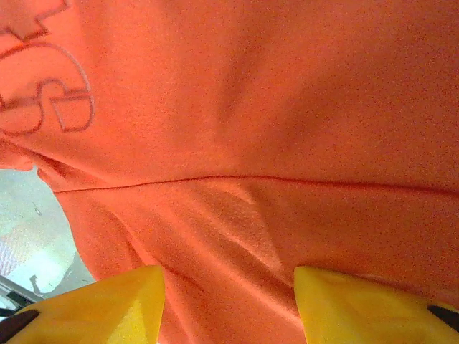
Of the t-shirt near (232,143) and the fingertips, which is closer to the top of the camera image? the t-shirt near (232,143)
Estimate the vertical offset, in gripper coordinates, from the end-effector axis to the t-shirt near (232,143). up: 42 mm
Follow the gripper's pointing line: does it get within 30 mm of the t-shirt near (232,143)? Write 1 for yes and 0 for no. 0
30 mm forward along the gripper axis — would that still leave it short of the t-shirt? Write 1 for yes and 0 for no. 0
